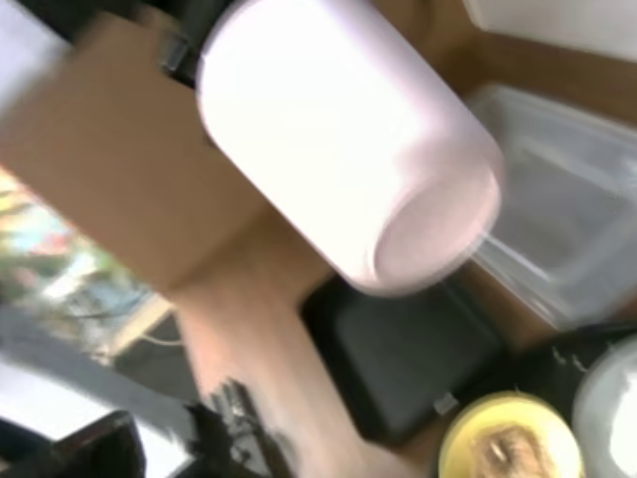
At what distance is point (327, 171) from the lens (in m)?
0.164

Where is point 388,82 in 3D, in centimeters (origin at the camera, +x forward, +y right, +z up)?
(15.7, 2.1, 4.6)

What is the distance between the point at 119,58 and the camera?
81.4 centimetres

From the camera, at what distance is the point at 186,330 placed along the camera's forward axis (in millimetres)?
926

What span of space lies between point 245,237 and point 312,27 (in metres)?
0.861

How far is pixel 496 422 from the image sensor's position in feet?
1.572

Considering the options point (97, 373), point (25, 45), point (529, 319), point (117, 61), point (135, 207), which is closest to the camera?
point (25, 45)

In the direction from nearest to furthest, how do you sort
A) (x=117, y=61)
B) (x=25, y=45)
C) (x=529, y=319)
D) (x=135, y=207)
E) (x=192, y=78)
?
(x=192, y=78) → (x=25, y=45) → (x=529, y=319) → (x=117, y=61) → (x=135, y=207)

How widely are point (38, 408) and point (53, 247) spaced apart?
2.379 metres

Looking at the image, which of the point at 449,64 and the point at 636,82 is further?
the point at 449,64

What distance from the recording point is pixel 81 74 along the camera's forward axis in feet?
2.654

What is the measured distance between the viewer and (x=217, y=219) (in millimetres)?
1003

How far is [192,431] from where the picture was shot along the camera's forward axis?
0.498 metres

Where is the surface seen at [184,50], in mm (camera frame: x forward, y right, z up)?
(243, -57, 83)

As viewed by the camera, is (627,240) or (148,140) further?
(148,140)

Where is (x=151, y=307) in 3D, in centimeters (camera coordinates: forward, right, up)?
(270.5, -79.7, -33.7)

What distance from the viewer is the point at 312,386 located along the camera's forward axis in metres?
0.682

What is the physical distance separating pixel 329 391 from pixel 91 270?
7.399 feet

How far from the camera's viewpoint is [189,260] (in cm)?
102.4

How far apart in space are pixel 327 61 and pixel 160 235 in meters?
0.863

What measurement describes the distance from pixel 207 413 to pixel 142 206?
1.613 feet

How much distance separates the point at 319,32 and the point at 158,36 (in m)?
0.731

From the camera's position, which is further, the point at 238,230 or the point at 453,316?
the point at 238,230
